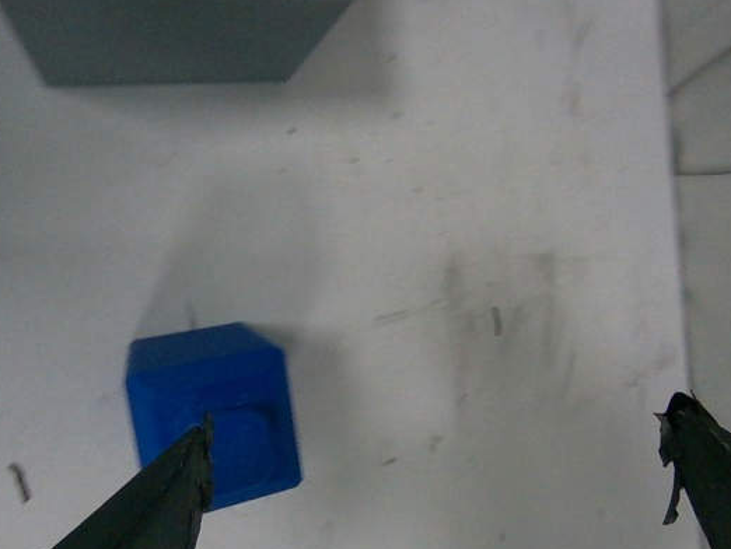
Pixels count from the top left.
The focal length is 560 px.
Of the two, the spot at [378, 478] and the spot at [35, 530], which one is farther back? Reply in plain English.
The spot at [378, 478], it's more distant.
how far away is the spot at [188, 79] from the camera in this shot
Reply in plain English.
Close to 207 mm.
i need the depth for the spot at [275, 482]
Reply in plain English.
The depth is 155 mm.
